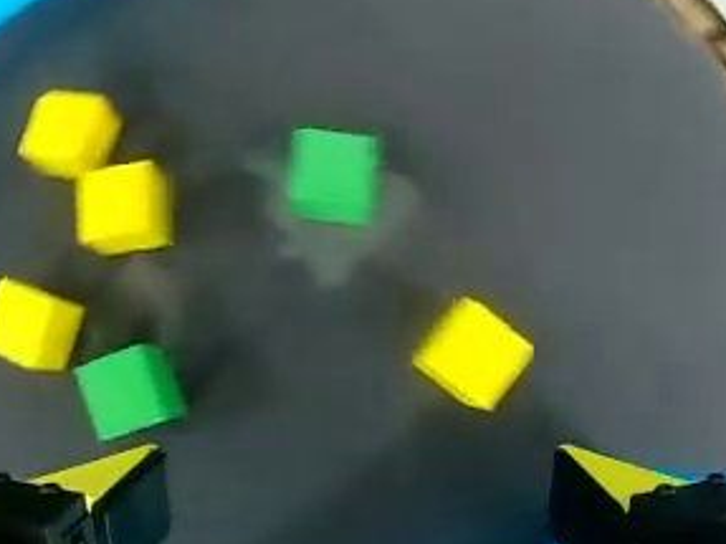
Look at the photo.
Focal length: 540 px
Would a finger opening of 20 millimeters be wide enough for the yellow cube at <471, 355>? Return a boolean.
false
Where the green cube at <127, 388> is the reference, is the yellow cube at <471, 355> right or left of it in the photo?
right
